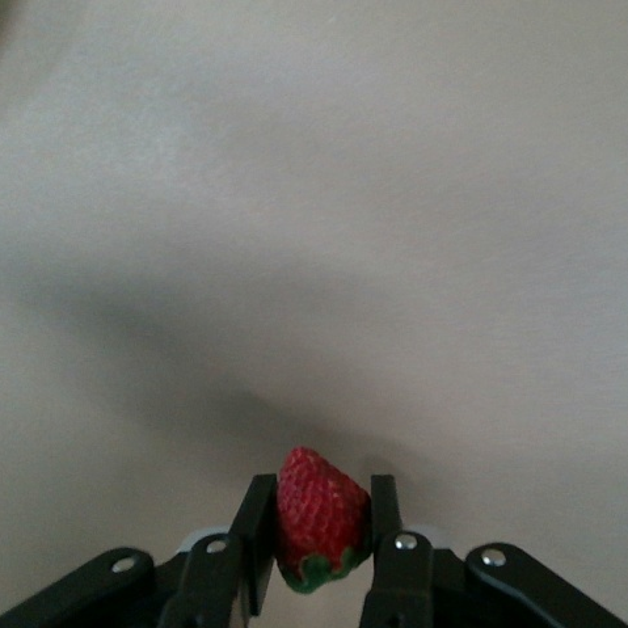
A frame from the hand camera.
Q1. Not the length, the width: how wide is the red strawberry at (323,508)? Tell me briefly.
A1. Width-wise, the red strawberry at (323,508) comes in at 2.4 cm.

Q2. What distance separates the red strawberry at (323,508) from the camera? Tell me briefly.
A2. The camera sees the red strawberry at (323,508) at a depth of 13.0 cm.

